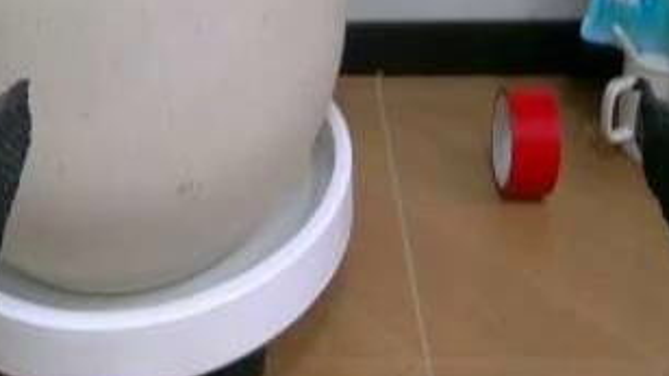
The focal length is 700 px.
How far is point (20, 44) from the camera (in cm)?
41.7
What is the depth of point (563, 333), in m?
0.621
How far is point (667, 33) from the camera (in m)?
0.761
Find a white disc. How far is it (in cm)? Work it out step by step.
Position in the image: (42, 335)
Edge pixels: (0, 371), (349, 200)
Size in the image = sqrt((349 - 0)^2 + (371 - 200)^2) = 389 px
Actual size ≈ 29.0 cm
Distance from the camera = focal length * actual size / size in the image = 700 * 29.0 / 389 = 52.2 cm
